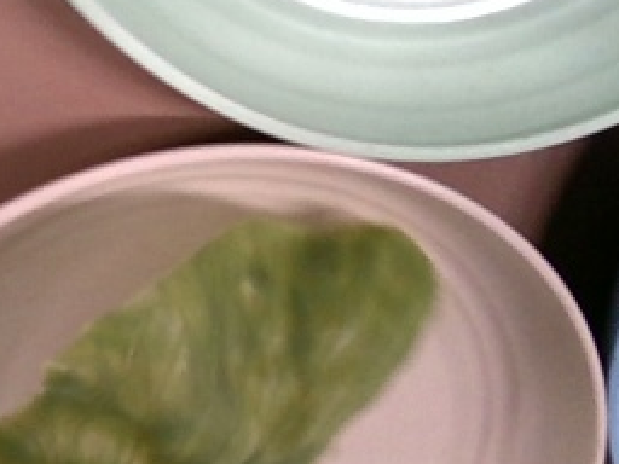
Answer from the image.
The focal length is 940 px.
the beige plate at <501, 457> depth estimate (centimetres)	26
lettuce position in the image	<197, 397>
